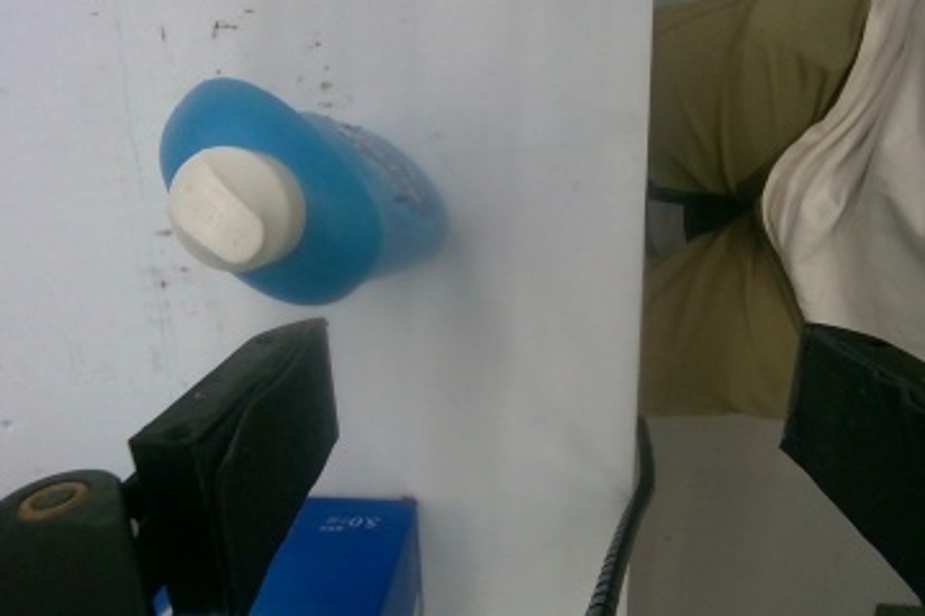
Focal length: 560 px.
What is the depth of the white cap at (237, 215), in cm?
14.5
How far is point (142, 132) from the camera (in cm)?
32.6
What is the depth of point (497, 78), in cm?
31.7
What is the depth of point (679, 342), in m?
0.475
